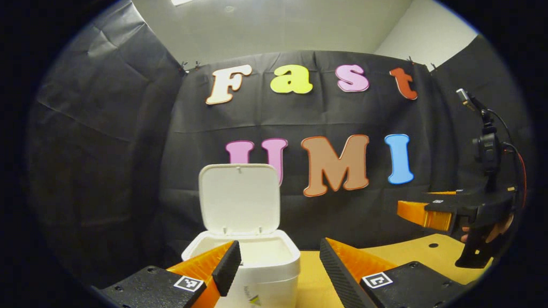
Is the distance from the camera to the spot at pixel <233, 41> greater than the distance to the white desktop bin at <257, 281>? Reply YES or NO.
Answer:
YES
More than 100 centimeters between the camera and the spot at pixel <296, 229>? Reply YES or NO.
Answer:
NO
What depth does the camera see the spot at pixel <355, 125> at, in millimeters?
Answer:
736
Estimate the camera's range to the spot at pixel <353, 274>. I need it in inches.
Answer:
2.8
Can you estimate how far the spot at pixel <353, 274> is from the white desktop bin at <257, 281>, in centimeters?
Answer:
22.6
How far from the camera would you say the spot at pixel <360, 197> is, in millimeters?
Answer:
697
